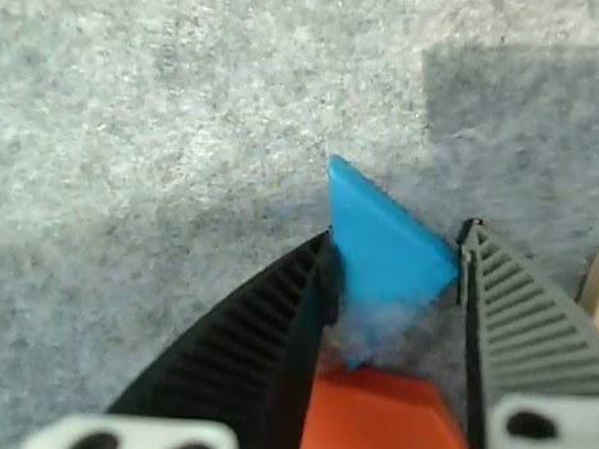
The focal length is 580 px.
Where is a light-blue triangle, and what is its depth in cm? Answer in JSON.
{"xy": [397, 263], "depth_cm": 11.6}
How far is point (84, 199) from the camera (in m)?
0.116
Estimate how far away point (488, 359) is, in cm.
8.7
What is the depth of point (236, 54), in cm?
10.5
